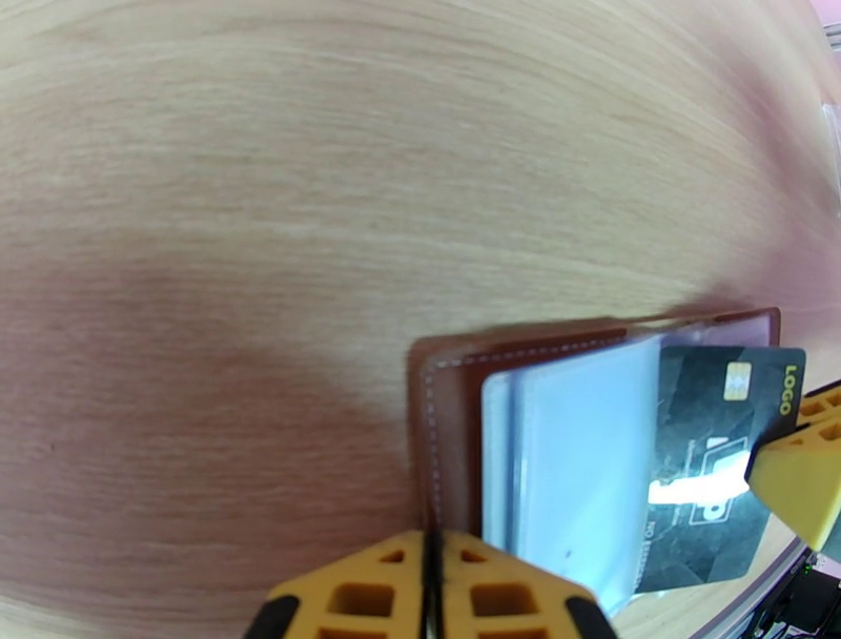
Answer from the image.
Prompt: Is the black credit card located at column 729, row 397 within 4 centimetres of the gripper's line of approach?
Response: No.

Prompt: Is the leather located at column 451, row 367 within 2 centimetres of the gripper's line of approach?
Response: No.

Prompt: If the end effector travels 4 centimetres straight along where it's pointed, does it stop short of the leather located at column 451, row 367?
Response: No.

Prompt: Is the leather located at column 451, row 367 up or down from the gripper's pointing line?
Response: Up.

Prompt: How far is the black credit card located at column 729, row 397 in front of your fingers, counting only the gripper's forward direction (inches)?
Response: About 1.0 inches.

